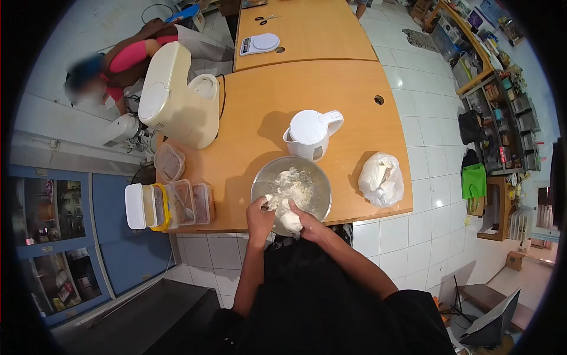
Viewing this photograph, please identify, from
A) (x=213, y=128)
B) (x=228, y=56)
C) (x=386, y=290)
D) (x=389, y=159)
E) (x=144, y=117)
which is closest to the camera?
(x=386, y=290)

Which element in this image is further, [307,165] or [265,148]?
[265,148]

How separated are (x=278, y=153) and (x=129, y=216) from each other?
62.9 centimetres

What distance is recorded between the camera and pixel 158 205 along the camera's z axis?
0.544 metres

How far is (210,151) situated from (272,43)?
594 millimetres

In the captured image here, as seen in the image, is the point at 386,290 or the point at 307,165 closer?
the point at 386,290

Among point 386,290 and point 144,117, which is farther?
point 144,117

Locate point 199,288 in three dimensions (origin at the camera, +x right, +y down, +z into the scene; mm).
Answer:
(-868, 1031, 1436)

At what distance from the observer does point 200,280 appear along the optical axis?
145.6 cm

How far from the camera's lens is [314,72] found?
2.322 ft

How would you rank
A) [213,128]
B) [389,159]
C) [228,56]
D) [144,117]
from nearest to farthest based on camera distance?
[144,117] → [389,159] → [213,128] → [228,56]

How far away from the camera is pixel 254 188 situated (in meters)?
0.610

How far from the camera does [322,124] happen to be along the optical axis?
1.567 ft

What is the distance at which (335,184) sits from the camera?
688 mm

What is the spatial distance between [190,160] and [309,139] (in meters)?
0.560

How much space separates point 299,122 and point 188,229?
0.631 meters

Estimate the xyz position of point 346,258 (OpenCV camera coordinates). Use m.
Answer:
(0.152, 0.191, 0.424)

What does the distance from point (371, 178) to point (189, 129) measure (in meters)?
0.664

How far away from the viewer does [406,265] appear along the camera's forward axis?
1.276 meters

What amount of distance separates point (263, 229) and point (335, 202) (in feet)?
1.185

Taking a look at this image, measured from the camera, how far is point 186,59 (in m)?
0.445

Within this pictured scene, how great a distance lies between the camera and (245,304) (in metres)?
0.357

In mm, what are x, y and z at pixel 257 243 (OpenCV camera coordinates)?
(-69, 140, 414)
